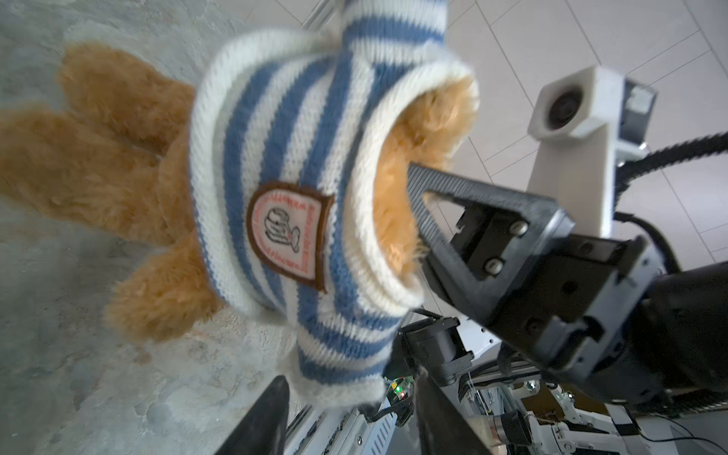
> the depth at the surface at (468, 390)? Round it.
The depth is 68 cm.
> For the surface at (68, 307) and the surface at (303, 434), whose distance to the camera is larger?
The surface at (303, 434).
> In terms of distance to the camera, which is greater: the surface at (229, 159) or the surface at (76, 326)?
The farther one is the surface at (76, 326).
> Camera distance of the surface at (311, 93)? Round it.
I'd estimate 8 cm.
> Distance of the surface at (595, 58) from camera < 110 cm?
yes
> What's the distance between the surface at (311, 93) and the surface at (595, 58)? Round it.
72 cm or so.
